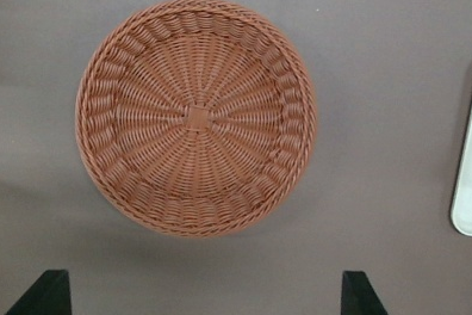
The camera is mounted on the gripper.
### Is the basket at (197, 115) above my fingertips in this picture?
Yes.

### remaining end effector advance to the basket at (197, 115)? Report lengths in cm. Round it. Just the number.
44

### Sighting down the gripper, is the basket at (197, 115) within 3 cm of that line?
No.

